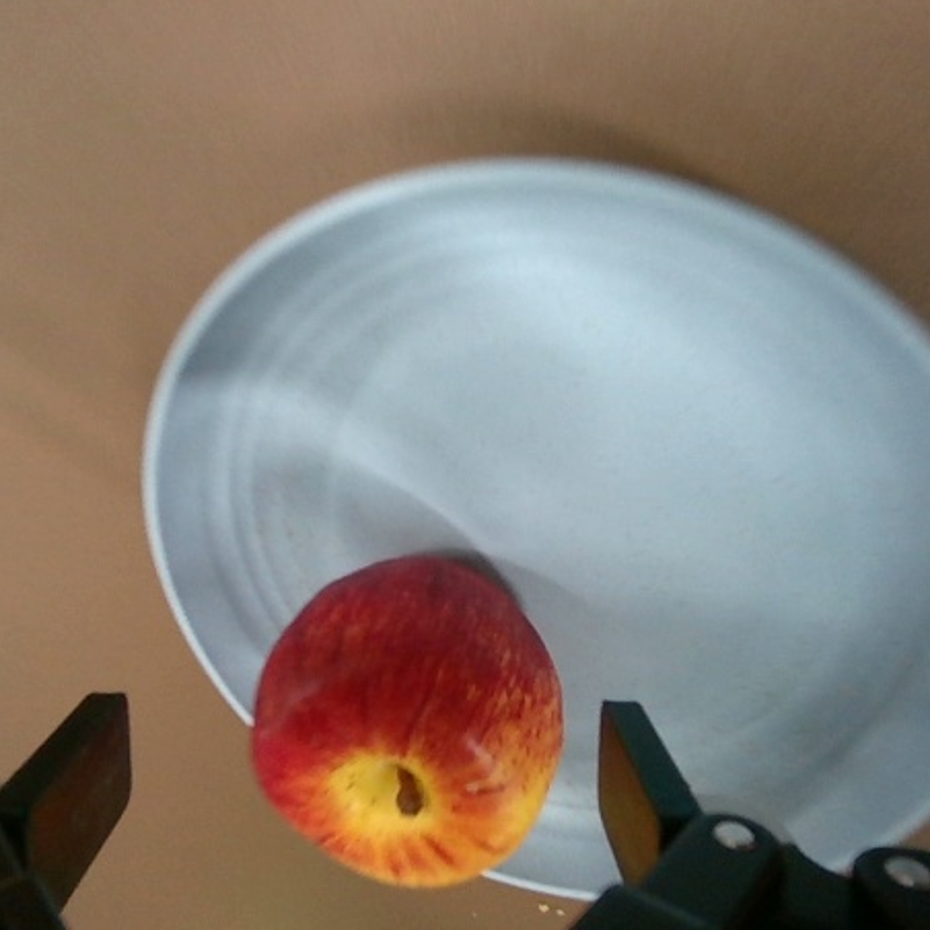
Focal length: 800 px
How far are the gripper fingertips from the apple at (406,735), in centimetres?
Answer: 0.9 cm
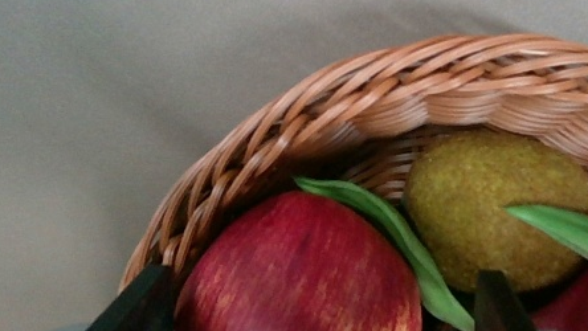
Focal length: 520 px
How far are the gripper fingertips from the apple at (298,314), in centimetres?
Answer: 3.5 cm
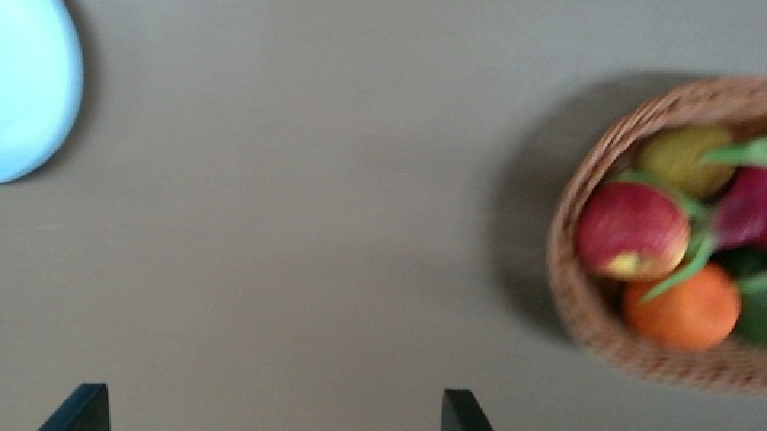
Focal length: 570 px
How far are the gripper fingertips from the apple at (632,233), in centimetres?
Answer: 32.7 cm
